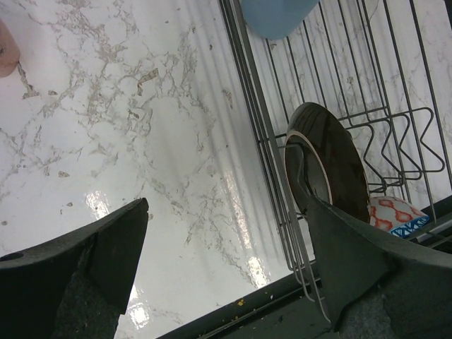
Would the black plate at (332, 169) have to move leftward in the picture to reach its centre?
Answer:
yes
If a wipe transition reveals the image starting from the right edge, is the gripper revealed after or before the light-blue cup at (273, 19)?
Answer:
after
